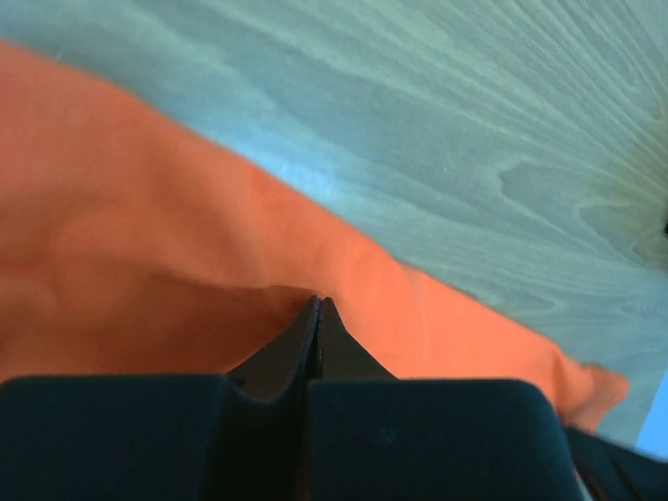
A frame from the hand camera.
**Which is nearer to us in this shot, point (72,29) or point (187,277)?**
The nearer one is point (72,29).

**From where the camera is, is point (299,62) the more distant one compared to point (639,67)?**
no

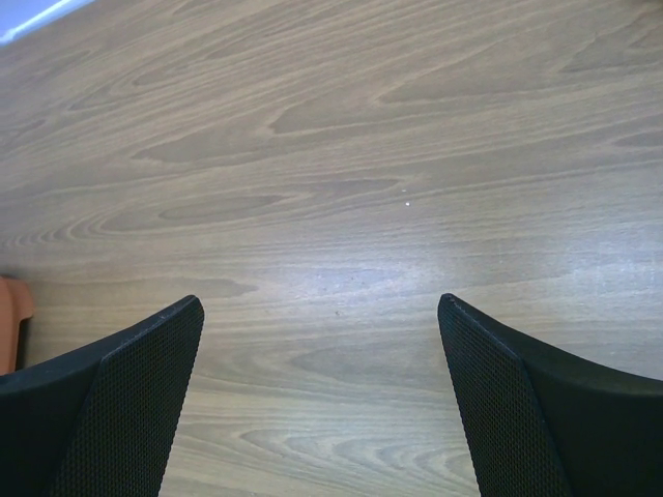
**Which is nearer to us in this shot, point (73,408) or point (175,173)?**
The nearer one is point (73,408).

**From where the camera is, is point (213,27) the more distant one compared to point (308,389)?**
yes

